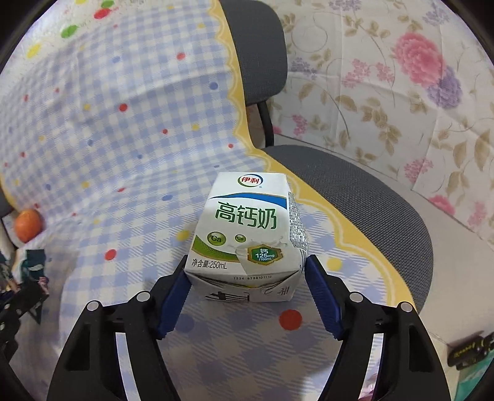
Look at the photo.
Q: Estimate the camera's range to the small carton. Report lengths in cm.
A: 11.2 centimetres
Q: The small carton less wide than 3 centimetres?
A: no
